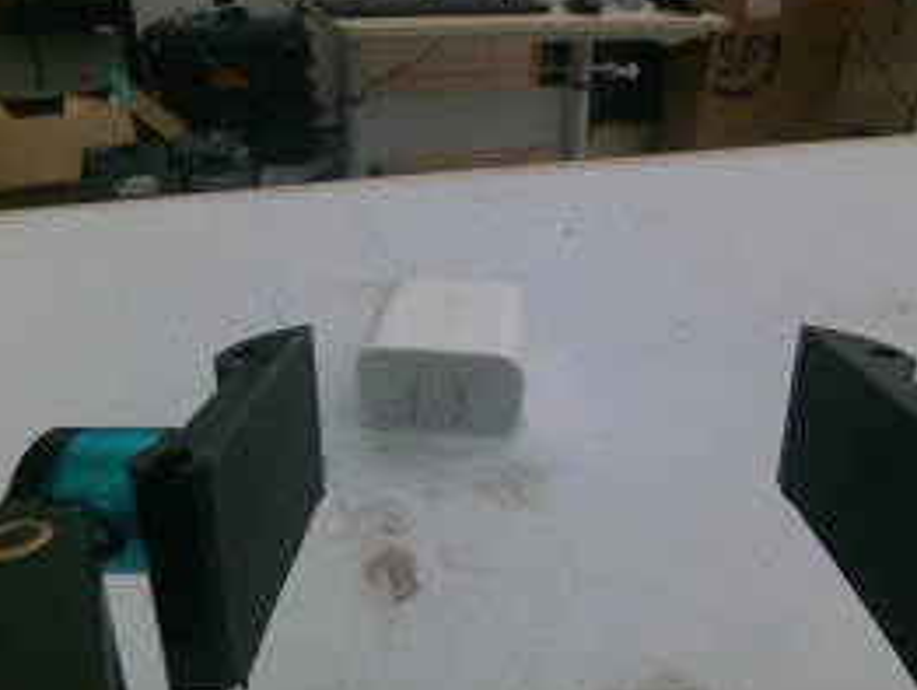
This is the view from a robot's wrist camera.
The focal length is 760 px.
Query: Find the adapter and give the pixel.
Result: x=439, y=362
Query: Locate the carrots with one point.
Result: No carrots in view, so I can't say.
